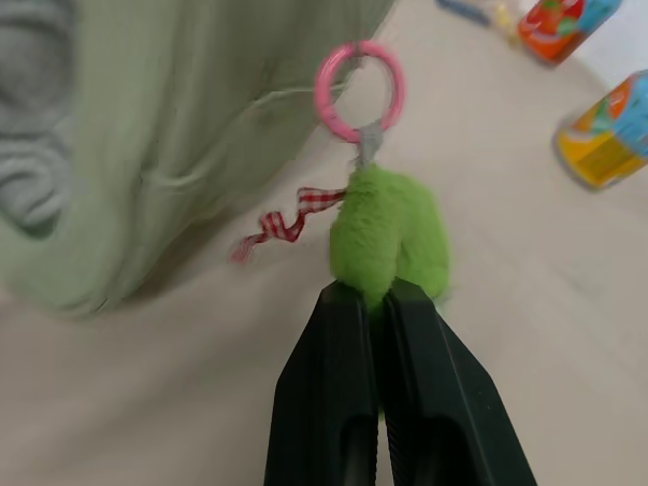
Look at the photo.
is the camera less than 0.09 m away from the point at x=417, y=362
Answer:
yes
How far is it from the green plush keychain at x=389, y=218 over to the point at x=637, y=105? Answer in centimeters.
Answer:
approx. 31.9 cm
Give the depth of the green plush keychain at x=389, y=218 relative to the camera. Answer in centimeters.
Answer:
approx. 8.8 cm
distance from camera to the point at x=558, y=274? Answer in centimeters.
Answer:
approx. 28.0 cm
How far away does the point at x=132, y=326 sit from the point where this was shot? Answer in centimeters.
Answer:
approx. 15.0 cm
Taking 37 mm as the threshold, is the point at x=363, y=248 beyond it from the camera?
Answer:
yes
